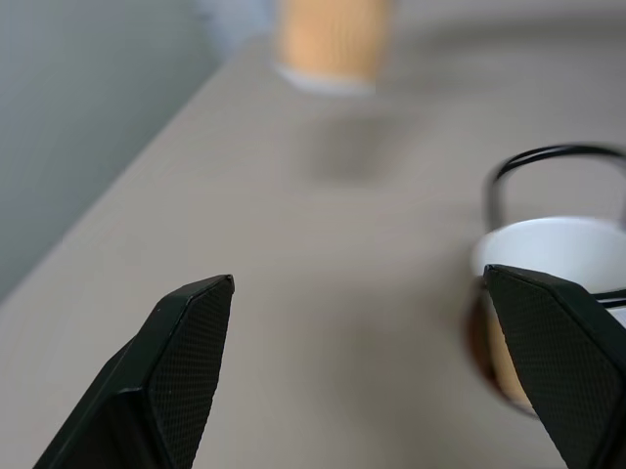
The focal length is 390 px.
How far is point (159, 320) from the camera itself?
0.073 meters

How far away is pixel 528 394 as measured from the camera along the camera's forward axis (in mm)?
86

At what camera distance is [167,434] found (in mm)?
64

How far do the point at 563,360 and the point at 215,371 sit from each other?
72 millimetres

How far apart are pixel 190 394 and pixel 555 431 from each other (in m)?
0.072

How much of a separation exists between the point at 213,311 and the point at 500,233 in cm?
15.9

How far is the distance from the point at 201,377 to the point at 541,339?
7.1 cm

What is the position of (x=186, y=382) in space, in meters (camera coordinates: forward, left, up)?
(0.072, 0.024, -0.027)

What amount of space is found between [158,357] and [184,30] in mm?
949

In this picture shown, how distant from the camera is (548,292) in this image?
0.076 m

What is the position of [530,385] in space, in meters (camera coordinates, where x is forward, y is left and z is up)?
(0.085, -0.048, -0.033)

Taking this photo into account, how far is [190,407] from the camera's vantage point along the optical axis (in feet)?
0.239

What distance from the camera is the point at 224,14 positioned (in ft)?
2.860

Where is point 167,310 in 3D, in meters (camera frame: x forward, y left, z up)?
(0.075, 0.028, -0.015)

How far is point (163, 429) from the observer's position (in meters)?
0.063

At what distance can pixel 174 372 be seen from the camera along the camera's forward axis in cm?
6.7

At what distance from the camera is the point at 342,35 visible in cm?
20.3
